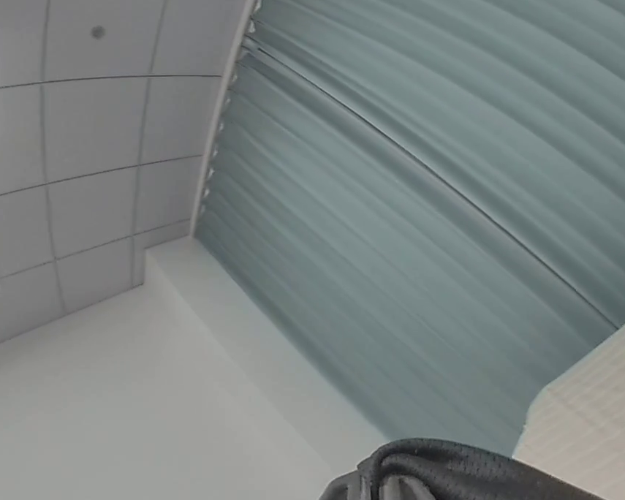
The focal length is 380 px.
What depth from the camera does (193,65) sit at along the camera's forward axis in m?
2.19

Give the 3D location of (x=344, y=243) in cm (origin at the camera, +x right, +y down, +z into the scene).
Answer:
(18.2, -3.6, 216.0)

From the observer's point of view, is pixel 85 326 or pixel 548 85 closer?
pixel 548 85

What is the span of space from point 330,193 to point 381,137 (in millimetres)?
457

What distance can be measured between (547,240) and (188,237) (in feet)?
8.90

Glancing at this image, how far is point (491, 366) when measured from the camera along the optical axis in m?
1.73

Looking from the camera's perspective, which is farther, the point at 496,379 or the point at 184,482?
the point at 184,482

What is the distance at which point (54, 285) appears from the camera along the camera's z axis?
8.113ft

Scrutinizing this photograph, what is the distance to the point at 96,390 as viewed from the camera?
2.35 metres

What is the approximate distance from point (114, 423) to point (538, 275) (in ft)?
8.64

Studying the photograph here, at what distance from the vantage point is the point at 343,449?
7.299 ft

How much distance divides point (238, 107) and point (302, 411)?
2.04 meters

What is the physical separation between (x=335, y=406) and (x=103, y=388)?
1619mm

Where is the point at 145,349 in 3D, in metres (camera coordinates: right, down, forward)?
(-1.272, 0.726, 2.698)

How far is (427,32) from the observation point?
1512mm

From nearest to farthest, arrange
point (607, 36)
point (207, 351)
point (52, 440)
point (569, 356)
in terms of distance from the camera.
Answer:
point (607, 36), point (569, 356), point (52, 440), point (207, 351)

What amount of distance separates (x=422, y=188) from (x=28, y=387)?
2.79m

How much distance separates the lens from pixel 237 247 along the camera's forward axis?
2.85 metres

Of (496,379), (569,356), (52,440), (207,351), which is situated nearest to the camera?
(569,356)

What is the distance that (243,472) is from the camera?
222.6 cm

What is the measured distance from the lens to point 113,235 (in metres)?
2.63

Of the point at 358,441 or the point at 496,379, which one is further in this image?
the point at 358,441

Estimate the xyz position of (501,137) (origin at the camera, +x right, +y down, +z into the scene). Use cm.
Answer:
(77.5, -48.1, 142.7)
